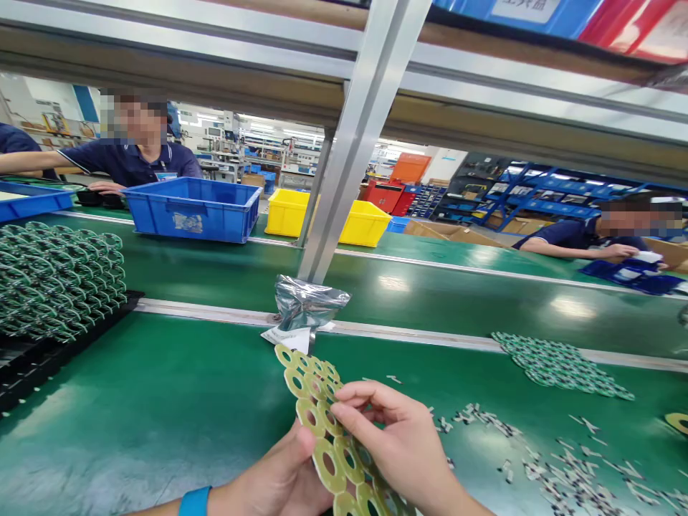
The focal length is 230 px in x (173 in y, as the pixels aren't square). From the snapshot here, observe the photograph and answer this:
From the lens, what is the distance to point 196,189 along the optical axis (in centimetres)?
93.2

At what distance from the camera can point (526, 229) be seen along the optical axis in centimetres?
653.8

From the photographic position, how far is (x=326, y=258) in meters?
0.320

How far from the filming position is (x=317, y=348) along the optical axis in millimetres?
383

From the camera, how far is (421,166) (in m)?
5.120

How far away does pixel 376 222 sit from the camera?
909mm

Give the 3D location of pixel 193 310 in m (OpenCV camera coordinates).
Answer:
(-0.285, 0.133, 0.379)

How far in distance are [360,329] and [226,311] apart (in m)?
0.274

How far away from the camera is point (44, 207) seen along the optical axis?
1.884 feet

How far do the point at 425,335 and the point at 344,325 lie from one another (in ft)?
0.580

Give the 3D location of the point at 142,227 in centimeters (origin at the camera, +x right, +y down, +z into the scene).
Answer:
(-60.9, -12.7, 58.9)

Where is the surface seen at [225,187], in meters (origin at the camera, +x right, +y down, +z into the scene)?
(-0.532, -0.422, 0.945)

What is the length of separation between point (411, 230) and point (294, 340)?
162.1 cm

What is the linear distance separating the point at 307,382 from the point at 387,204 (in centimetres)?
571.2

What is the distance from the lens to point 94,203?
2.387 feet

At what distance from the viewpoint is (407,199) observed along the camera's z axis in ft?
18.524

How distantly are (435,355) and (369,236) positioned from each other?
59.2 cm

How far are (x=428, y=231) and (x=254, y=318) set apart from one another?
1.522 meters
